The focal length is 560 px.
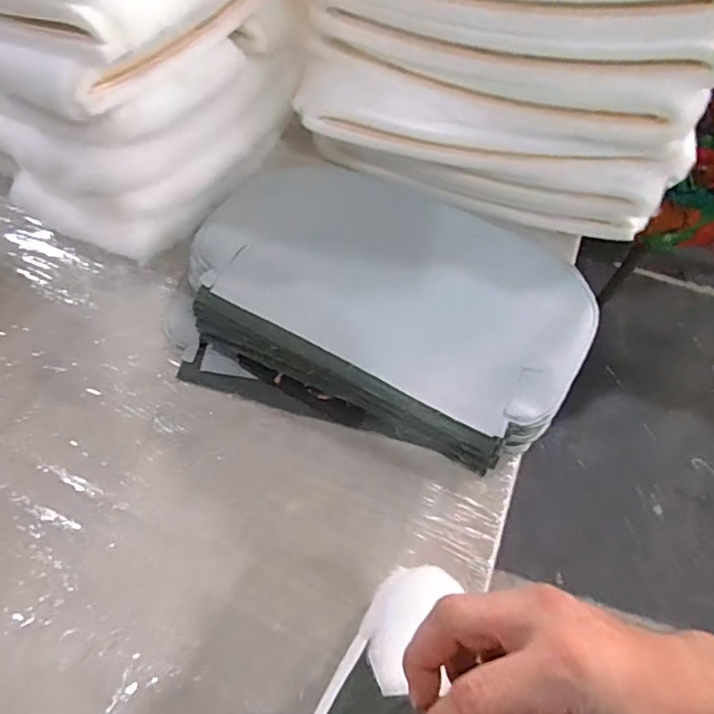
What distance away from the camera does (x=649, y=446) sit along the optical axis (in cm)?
143.7

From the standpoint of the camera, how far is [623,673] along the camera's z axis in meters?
0.26

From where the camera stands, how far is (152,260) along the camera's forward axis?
0.73 metres

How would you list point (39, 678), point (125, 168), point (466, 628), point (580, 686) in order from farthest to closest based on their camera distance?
point (125, 168) → point (39, 678) → point (466, 628) → point (580, 686)

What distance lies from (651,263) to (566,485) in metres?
0.78

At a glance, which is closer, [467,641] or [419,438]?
[467,641]

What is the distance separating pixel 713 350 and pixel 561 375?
1.24 m

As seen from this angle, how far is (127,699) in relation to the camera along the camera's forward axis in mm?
531

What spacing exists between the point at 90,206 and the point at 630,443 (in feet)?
4.38

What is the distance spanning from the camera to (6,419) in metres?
0.67

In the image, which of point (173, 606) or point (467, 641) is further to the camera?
point (173, 606)

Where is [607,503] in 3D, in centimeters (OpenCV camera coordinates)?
(61.4, 35.8, 137.8)

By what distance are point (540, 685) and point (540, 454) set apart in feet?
4.14

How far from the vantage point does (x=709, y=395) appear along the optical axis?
5.118 feet

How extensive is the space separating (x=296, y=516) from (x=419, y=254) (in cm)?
33.5

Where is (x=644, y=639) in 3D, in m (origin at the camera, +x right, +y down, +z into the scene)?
(0.146, 0.143, 0.285)

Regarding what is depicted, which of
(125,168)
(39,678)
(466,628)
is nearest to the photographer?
(466,628)

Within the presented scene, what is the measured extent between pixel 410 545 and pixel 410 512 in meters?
0.04

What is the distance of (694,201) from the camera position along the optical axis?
3.702ft

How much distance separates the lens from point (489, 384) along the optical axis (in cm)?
62.2

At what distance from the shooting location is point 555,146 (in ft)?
2.16

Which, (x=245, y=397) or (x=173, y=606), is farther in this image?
(x=245, y=397)

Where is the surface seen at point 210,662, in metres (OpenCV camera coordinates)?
(-0.144, 0.299, 0.550)
